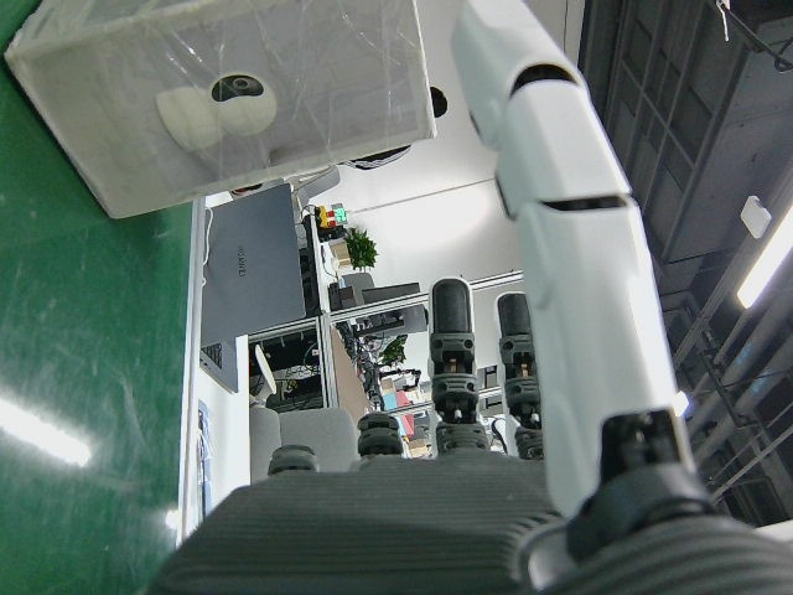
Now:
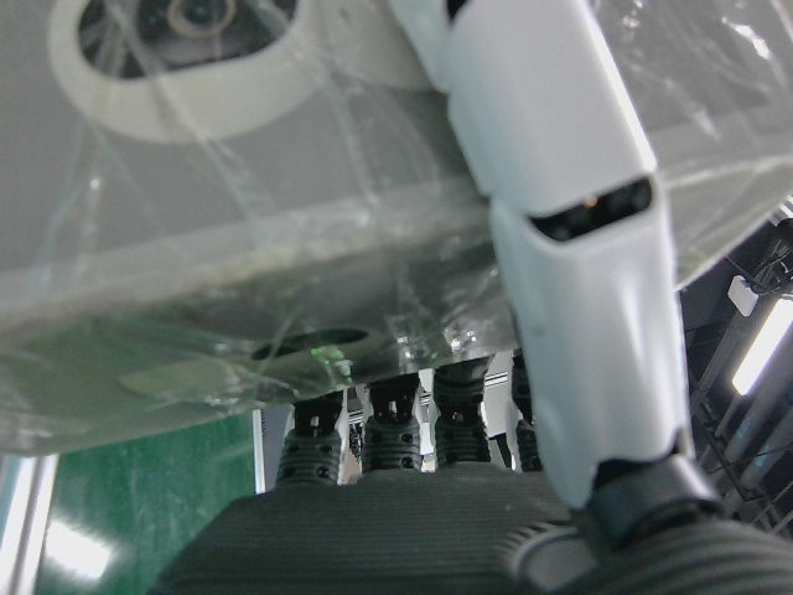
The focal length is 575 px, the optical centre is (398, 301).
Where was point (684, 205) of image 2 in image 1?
out of view
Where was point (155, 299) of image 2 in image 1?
out of view
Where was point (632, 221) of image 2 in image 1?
moved
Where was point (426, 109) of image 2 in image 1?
out of view
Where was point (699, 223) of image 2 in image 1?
out of view
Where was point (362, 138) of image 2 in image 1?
out of view
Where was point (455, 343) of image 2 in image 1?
out of view
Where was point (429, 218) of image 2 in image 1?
out of view
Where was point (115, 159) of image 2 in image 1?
out of view
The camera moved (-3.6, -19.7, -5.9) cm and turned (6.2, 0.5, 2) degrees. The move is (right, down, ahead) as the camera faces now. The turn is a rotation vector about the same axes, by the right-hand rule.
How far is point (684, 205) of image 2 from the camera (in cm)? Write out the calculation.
Match in image 1: out of view, so can't triangulate
Estimated depth ≈ 13.1 cm
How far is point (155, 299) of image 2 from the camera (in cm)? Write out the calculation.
Match in image 1: out of view, so can't triangulate
Estimated depth ≈ 11.6 cm
